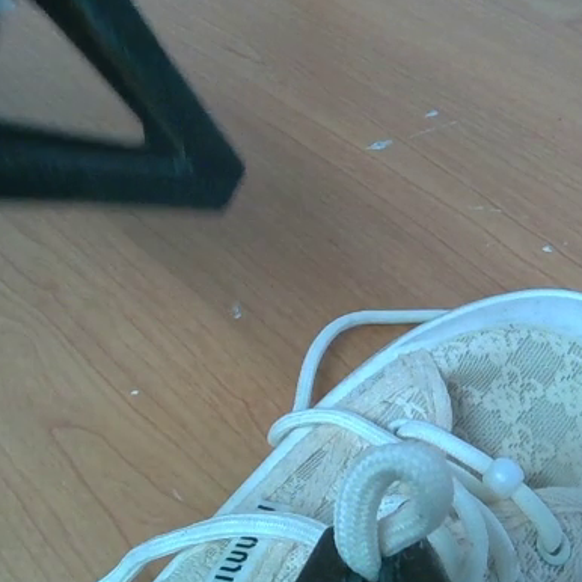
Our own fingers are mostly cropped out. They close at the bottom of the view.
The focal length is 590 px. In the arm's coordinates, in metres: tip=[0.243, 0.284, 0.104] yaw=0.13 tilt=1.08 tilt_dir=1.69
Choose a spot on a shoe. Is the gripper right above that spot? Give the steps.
Shoe: pixel (548, 397)
Where the gripper would land: (369, 556)
Gap right in the image ≈ 0.052 m
Gap up in the image ≈ 0.060 m
Image right, in the arm's axes = (cos(yaw), sin(yaw)) = (cos(0.13), sin(0.13)) = (0.992, 0.130)
Image up, in the arm's axes = (-sin(yaw), cos(yaw)) = (-0.130, 0.992)
Move = gap right × image right + gap up × image up = 0.052 × (0.992, 0.130) + 0.060 × (-0.130, 0.992) = (0.044, 0.066) m
Goal = tip + move = (0.243, 0.284) + (0.044, 0.066) = (0.287, 0.350) m
Distance to move = √(0.044² + 0.066²) = 0.079 m
Lined up (within 0.02 m)? 0.079 ≥ 0.02, so no
